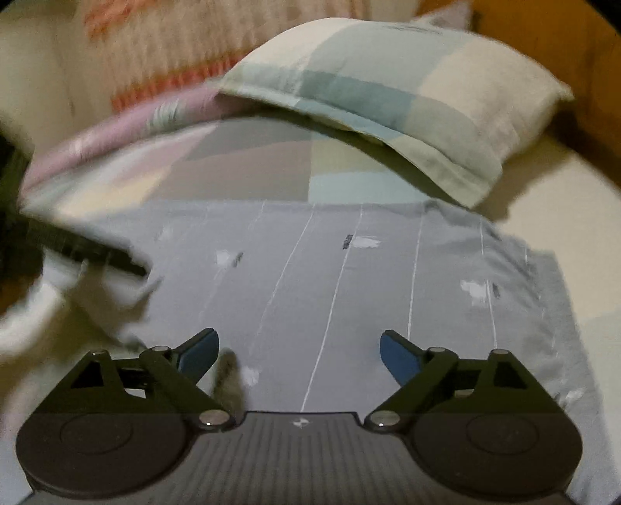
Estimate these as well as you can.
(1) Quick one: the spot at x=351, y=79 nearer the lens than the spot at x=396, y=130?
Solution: no
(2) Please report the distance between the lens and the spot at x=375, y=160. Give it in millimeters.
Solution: Depth: 330 mm.
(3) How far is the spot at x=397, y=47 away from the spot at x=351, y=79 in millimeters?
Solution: Around 79 mm, point to point.
